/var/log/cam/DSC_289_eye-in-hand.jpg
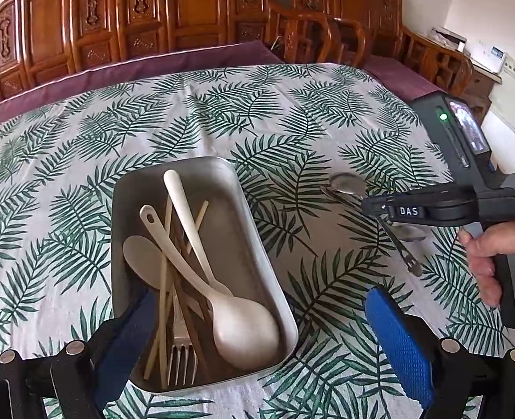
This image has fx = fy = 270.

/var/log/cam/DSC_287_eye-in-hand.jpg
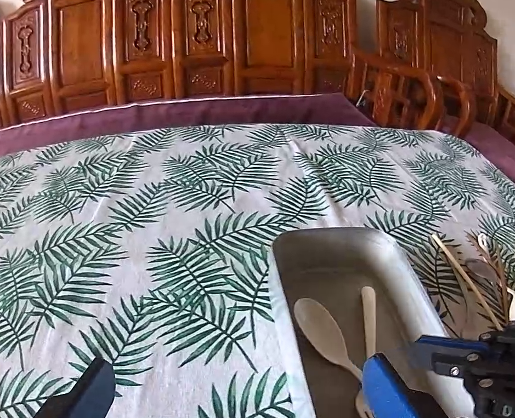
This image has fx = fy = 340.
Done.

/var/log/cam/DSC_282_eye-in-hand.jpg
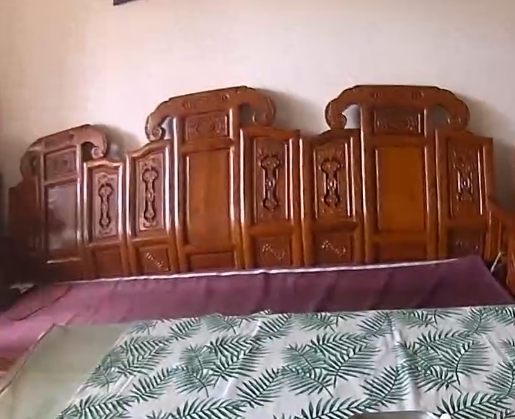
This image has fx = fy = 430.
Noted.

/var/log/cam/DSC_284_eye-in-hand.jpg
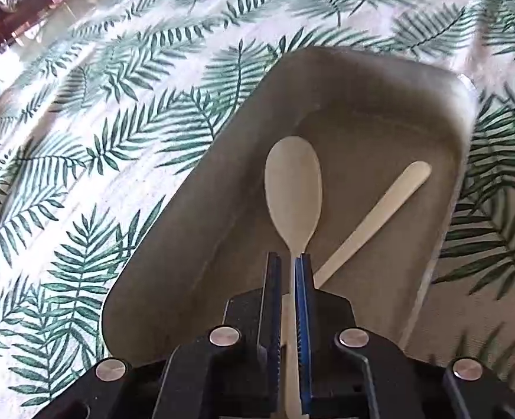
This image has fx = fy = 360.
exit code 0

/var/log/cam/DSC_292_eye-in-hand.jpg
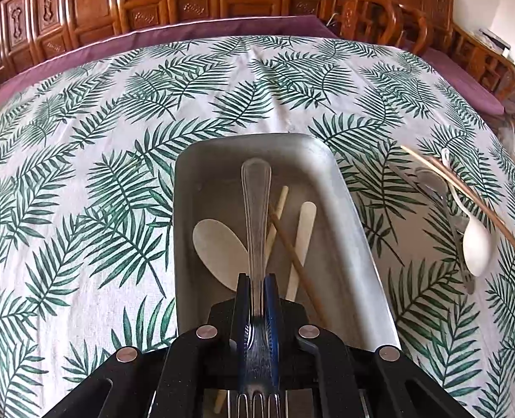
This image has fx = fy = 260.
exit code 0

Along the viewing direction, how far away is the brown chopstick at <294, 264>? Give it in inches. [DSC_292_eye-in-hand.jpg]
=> 7.8 in
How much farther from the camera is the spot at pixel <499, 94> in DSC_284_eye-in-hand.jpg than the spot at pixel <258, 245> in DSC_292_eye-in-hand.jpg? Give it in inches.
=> 3.1 in
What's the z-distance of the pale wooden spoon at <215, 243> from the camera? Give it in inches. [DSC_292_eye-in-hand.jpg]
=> 7.3 in
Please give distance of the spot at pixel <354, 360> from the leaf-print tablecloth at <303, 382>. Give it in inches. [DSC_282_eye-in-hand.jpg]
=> 4.2 in
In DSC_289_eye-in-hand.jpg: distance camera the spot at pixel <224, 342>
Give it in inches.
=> 7.2 in
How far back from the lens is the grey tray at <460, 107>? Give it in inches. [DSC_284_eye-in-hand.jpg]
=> 6.9 in
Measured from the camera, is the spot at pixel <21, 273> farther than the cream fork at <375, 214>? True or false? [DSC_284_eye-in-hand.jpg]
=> true
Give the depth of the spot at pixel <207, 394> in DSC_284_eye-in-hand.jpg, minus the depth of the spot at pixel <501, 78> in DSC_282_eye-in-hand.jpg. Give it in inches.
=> -52.0 in
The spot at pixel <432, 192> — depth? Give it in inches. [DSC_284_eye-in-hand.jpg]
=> 7.6 in
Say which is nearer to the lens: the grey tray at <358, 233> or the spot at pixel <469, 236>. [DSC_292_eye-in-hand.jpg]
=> the grey tray at <358, 233>
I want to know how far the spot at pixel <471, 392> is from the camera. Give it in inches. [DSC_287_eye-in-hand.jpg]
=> 4.7 in
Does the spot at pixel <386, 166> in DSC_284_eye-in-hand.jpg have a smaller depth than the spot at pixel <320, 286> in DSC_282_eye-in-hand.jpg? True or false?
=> true
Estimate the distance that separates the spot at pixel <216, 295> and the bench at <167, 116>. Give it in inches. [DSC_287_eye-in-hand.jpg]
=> 33.1 in
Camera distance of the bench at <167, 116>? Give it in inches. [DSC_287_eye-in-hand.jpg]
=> 40.0 in
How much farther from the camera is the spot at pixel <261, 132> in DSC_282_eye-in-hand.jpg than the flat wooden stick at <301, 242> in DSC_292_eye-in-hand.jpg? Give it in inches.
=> 53.9 in
